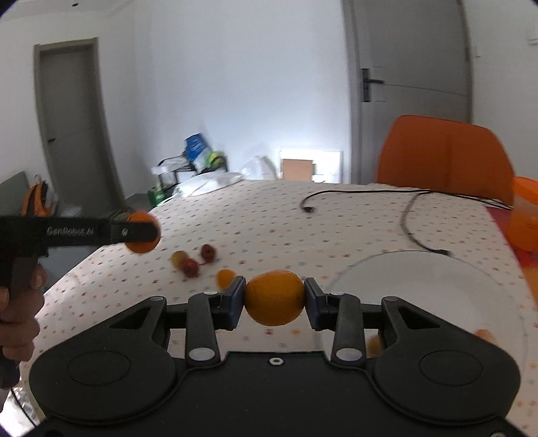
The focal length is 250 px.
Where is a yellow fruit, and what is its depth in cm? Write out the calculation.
Location: (273, 299)
Edge pixels: (270, 271), (278, 325)
Apparent span = sqrt((278 - 270)^2 + (325 - 271)^2) = 55 px
Actual span: about 2.7 cm
Depth = focal length * actual span / apparent span = 250 * 2.7 / 55 = 12.3 cm
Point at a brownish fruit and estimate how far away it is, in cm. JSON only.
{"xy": [208, 252], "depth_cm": 33.5}
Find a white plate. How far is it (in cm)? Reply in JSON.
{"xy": [447, 287], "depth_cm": 22.1}
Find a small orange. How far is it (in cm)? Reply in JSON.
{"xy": [223, 276], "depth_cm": 28.3}
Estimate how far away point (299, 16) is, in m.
1.291
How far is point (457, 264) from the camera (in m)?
0.226
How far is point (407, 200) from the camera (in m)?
0.462
